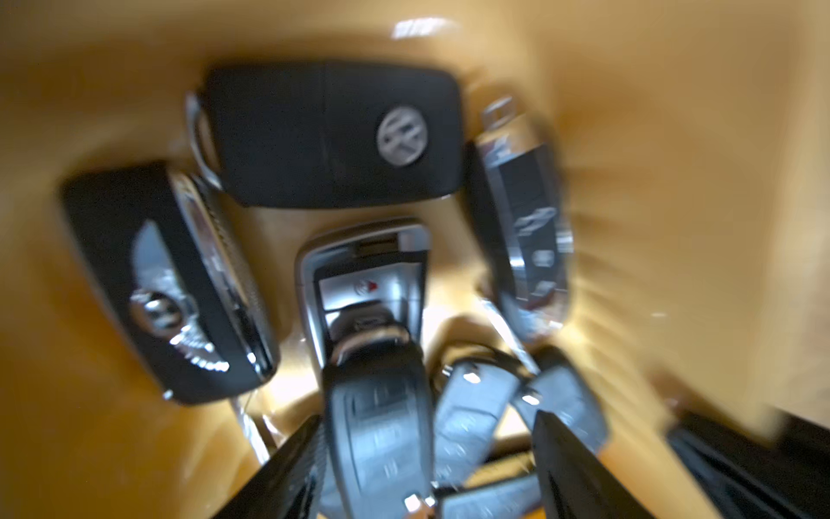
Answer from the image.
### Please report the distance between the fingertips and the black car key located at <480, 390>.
3.2 cm

